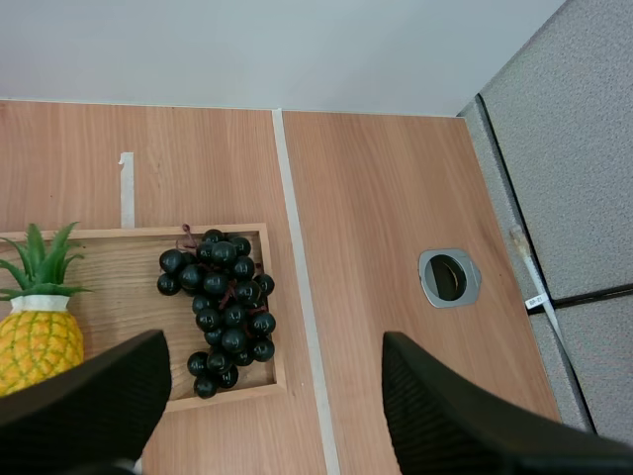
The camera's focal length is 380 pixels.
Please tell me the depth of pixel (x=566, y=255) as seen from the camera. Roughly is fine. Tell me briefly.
Depth: 0.41 metres.

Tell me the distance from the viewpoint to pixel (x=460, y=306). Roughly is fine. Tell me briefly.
I'd estimate 0.44 metres.

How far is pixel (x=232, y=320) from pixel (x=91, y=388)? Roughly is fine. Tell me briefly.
The distance is about 0.24 metres.

